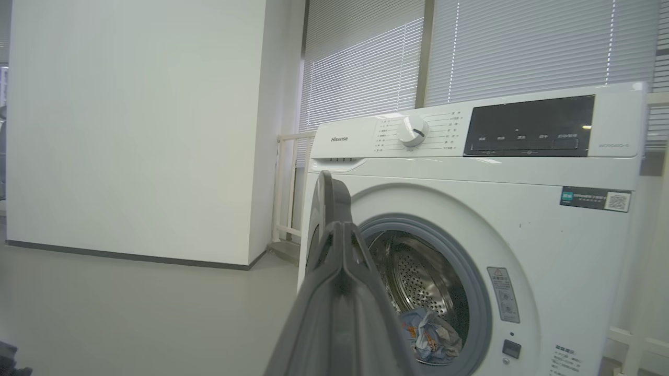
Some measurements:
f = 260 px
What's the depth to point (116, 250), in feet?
5 feet.
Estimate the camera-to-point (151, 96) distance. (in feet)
Roughly 5 feet from the viewpoint.
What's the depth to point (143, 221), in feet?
5 feet, roughly.
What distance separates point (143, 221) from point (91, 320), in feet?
Looks like 2 feet.
